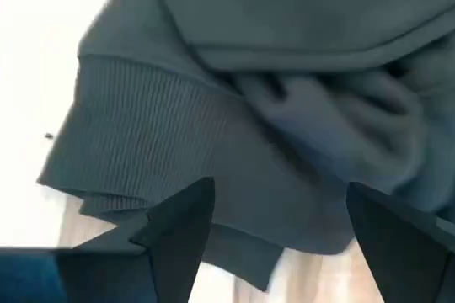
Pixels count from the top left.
What is the projected distance from the fingertips to the ribbed cuff @ [147, 143] along the approach direction?
A: 2.8 cm
B: 5.3 cm
A
The ribbed cuff @ [147, 143]: lateral and vertical shift needed to align the TCP?
A: left by 6.2 cm, then up by 1.4 cm
B: right by 6.2 cm, then up by 1.4 cm
A
